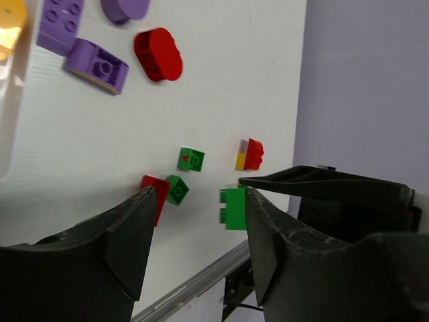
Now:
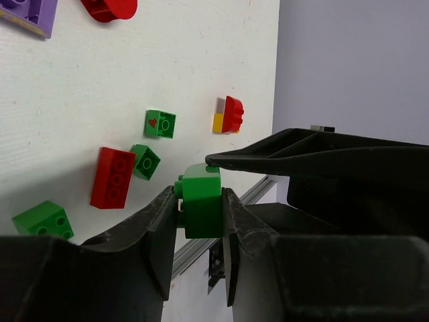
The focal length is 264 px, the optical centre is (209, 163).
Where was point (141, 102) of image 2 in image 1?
[178, 141]
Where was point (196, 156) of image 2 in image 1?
[219, 189]
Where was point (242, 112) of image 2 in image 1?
[262, 153]
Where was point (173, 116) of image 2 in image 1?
[203, 153]
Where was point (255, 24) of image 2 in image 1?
[278, 78]
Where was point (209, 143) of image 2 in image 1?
[232, 178]
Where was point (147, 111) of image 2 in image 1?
[181, 149]
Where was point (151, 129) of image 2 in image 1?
[184, 163]
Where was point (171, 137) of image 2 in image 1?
[199, 171]
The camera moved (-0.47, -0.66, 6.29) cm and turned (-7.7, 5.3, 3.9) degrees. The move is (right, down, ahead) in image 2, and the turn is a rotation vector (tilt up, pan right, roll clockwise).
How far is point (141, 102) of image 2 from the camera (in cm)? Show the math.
Match in image 1: (178, 141)
Lens distortion: small
Without the rotation = (178, 141) rotated by (7.7, -5.3, -3.9) degrees = (149, 107)
Parallax in x = 149 - 141 = 8 px, too small to triangulate
Estimated depth ≈ 32.1 cm
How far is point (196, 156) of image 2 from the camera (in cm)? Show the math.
Match in image 1: (219, 189)
Lens distortion: small
Without the rotation = (219, 189) rotated by (7.7, -5.3, -3.9) degrees = (195, 154)
Parallax in y = 154 - 156 = -2 px, too small to triangulate
Estimated depth ≈ 44.0 cm
